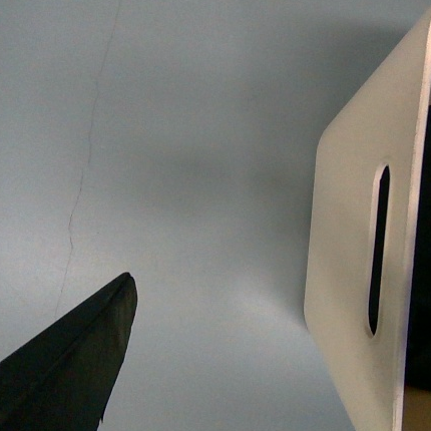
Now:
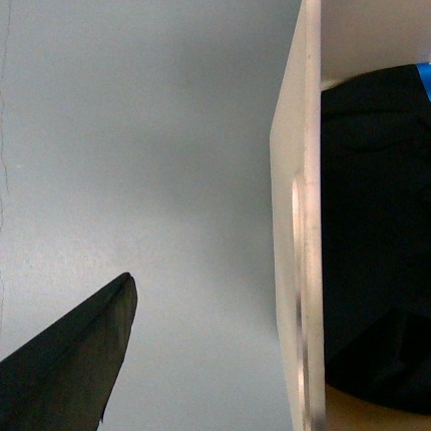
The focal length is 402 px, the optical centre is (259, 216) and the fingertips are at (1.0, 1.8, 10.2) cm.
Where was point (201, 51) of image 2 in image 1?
[269, 71]
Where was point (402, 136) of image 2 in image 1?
[427, 161]
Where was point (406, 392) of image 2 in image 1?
[413, 370]
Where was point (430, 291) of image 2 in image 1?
out of view
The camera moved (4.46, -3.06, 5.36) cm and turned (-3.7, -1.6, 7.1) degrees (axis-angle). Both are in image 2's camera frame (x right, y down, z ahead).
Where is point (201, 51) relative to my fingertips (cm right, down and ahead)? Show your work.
In image 1: (269, 71)
Lens distortion: small
With the camera's turn undone = (269, 71) rotated by (3.7, 1.6, -7.1) degrees = (261, 40)
Shift in x = 261 − 201 = 60 px
Pixels from centre = 261 − 259 = 2 px
Depth = (focal length × move right − pixels from centre × move ahead) / shift = (402 × 4.46 − 2 × 5.36) / 60 = (1792.92 − 10.72) / 60 = 1782.2 / 60 = 29.7 cm
Right of the camera = (x − centre x) × depth / focal length = (201 − 259) × 29.7 / 402 = -4.3 cm
Down from the camera = (y − centre y) × depth / focal length = (51 − 216) × 29.7 / 402 = -12.2 cm
Offset = (right, down, depth) − fingertips = (-4.3, -12.2, 29.7) − (1.0, 1.8, 10.2) = (-5.3, -14.0, 19.5) cm
Would closing now pinch that exact spot? no
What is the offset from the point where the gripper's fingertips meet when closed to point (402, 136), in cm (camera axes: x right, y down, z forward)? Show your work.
In image 1: (427, 161)
Lens distortion: small
With the camera's turn undone = (427, 161) rotated by (3.7, 1.6, -7.1) degrees = (433, 112)
Shift in x = 433 − 402 = 31 px
Pixels from centre = 433 − 259 = 174 px
Depth = (focal length × move right − pixels from centre × move ahead) / shift = (402 × 4.46 − 174 × 5.36) / 31 = (1792.92 − 932.64) / 31 = 860.28 / 31 = 27.8 cm
Right of the camera = (x − centre x) × depth / focal length = (402 − 259) × 27.8 / 402 = 9.9 cm
Down from the camera = (y − centre y) × depth / focal length = (136 − 216) × 27.8 / 402 = -5.5 cm
Offset = (right, down, depth) − fingertips = (9.9, -5.5, 27.8) − (1.0, 1.8, 10.2) = (8.9, -7.3, 17.6) cm
Would closing now pinch that exact spot? no
